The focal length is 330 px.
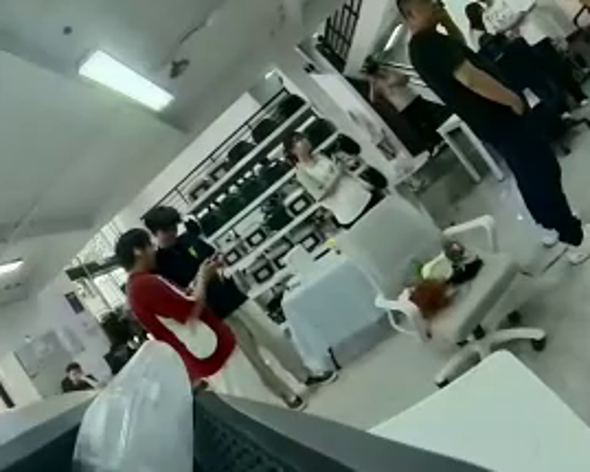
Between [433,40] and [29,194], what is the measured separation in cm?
346.1

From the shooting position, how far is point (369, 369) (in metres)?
2.19

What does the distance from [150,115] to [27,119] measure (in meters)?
1.24

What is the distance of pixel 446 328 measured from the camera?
132.7 centimetres

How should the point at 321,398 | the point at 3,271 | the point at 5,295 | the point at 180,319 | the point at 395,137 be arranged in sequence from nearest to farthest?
the point at 180,319 → the point at 321,398 → the point at 3,271 → the point at 5,295 → the point at 395,137

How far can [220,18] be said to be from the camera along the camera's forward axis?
2697mm

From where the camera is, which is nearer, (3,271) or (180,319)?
(180,319)

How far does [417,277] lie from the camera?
162.4 centimetres

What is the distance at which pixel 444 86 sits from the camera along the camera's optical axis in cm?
168.1

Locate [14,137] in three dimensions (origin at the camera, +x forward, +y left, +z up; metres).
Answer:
(1.801, 2.013, 0.784)

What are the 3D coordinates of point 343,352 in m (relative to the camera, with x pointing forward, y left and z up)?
(2.438, -0.374, -0.824)

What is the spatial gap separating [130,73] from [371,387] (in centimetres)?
248.0

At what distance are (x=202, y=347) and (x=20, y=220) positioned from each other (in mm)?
2724

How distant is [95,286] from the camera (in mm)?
4580

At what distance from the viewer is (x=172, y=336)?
162.2cm

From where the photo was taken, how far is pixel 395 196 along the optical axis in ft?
5.95

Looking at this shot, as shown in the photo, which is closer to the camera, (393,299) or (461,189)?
(393,299)

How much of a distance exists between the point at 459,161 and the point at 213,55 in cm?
301.5

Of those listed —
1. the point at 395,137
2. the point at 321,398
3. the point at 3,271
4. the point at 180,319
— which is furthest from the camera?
the point at 395,137

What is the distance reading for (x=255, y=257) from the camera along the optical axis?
145.28 inches

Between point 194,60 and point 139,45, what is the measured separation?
84.3cm

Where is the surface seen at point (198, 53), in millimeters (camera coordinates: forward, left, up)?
(2907, 822, 1784)

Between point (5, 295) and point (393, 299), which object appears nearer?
point (393, 299)
